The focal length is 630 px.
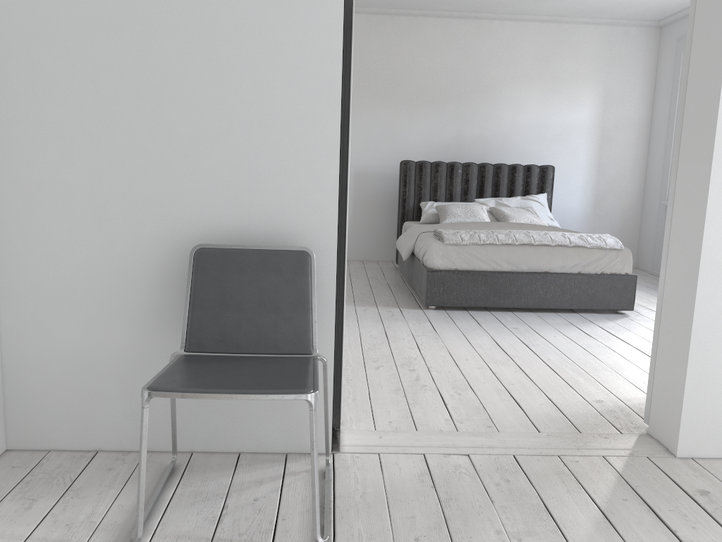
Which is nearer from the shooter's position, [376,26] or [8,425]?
[8,425]

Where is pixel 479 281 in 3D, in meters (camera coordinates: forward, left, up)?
(4.80, -0.91, -0.10)

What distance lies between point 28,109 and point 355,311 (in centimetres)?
299

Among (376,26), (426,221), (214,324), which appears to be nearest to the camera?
(214,324)

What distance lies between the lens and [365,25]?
689cm

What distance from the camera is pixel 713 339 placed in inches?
92.9

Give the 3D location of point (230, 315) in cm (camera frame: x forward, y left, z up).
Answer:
(209, 44, -15)

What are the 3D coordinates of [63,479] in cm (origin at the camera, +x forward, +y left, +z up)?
(210, 100, -71)

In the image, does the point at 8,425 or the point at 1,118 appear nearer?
the point at 1,118

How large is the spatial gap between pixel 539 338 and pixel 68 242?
2974 mm

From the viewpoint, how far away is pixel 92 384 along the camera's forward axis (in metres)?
2.28

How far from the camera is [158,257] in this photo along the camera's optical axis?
87.2 inches

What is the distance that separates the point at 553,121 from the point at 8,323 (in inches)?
248

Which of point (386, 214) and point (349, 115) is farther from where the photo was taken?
point (386, 214)

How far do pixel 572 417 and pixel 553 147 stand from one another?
5.02 metres

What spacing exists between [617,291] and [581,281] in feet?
0.98

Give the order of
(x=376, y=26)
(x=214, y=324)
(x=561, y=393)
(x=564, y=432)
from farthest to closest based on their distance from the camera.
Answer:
1. (x=376, y=26)
2. (x=561, y=393)
3. (x=564, y=432)
4. (x=214, y=324)

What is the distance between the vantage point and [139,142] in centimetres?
215

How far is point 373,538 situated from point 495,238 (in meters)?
3.29

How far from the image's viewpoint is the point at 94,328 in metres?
2.25

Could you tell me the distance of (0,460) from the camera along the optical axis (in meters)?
2.22

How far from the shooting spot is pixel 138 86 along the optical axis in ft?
6.96

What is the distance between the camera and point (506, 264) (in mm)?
4782
